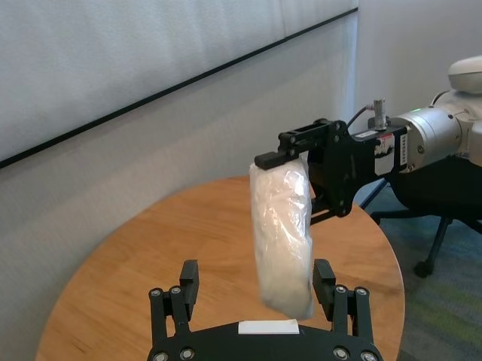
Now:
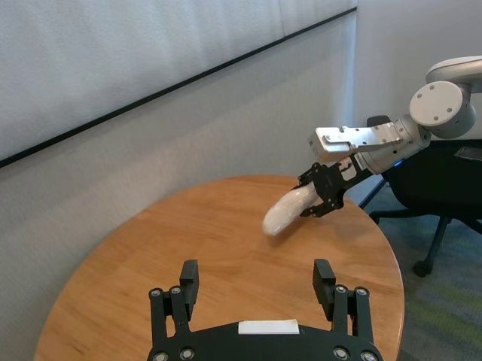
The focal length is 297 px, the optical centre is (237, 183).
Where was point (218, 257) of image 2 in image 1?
[219, 257]
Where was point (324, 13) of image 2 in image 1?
[325, 13]
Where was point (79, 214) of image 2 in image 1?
[81, 214]
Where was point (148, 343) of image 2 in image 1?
[149, 342]
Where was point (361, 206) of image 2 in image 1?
[362, 206]
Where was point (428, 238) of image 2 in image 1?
[429, 238]
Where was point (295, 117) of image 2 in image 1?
[296, 117]
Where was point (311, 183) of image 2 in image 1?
moved
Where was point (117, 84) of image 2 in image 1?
[119, 84]
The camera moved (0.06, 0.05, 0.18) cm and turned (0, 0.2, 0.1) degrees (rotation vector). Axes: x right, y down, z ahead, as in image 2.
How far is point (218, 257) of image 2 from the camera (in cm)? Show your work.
Same point in image 1: (219, 257)
Lens distortion: small
Without the rotation = (219, 257) rotated by (0, -0.2, -0.1) degrees = (218, 257)
Parallax in x = 218 − 218 = 0 px, too small to triangulate
Depth by eye ≈ 53.6 cm
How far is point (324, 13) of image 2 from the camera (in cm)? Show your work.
Same point in image 1: (325, 13)
Lens distortion: small
Without the rotation = (325, 13) rotated by (0, -0.2, -0.1) degrees = (324, 13)
Parallax in x = 324 − 324 = 0 px, too small to triangulate
Depth by eye ≈ 98.8 cm
